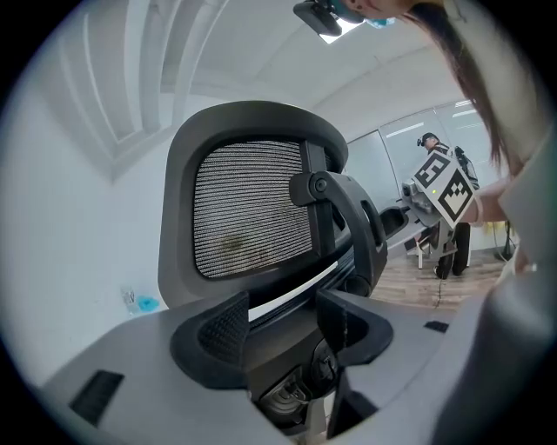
What's the distance to point (374, 195) from the camera position? Report lengths in mm. Just the number. -> 2078
am i right that point (182, 279) is further from camera than point (387, 183) -> no
Figure out the depth difference between point (357, 161) and the closer point (171, 192)
Report lengths in mm. Just the number. -> 2055
How far back from the lens is point (168, 145)? Report lengths in mm. Just the number. -> 703
Find the distance between point (173, 204) and the camera. Report lengths in mm. Just the number. -> 86
